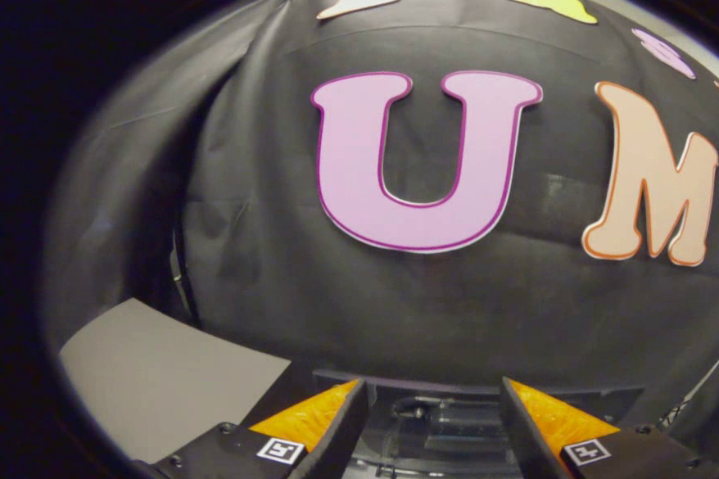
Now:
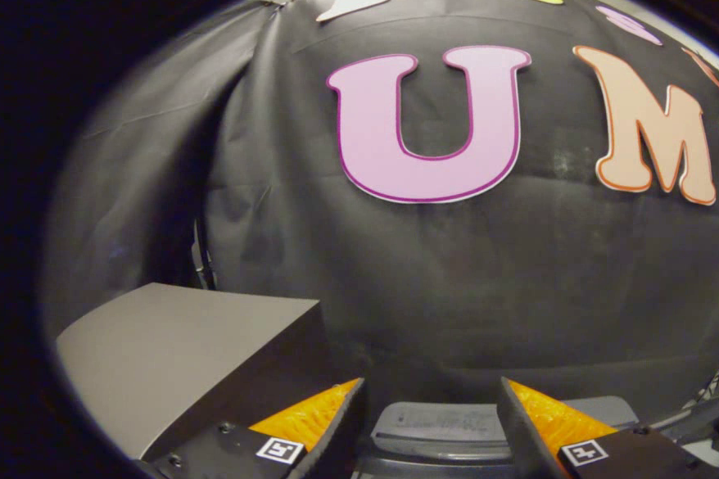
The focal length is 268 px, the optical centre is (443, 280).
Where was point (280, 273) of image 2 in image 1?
[256, 293]
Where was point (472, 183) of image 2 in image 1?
[450, 236]
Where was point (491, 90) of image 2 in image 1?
[488, 132]
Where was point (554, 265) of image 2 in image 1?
[522, 320]
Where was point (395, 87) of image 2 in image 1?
[383, 113]
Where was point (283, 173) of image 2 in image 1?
[262, 195]
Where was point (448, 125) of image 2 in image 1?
[435, 167]
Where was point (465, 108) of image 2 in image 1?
[456, 150]
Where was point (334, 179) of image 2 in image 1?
[312, 210]
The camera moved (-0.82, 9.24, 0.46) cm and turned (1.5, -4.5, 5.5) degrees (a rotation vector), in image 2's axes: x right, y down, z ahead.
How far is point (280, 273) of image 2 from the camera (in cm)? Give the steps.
Same point in image 1: (256, 293)
Lens distortion: too large to triangulate
Depth ≈ 45.6 cm
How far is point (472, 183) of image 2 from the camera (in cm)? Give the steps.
Same point in image 1: (450, 236)
Lens distortion: too large to triangulate
Depth ≈ 34.5 cm
